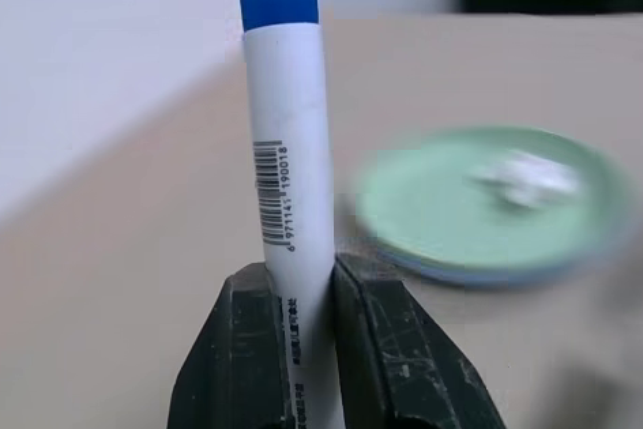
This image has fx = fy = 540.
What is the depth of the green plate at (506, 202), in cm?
37.9
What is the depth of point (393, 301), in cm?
7.8
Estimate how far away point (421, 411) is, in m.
0.06
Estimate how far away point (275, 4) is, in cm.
8.3
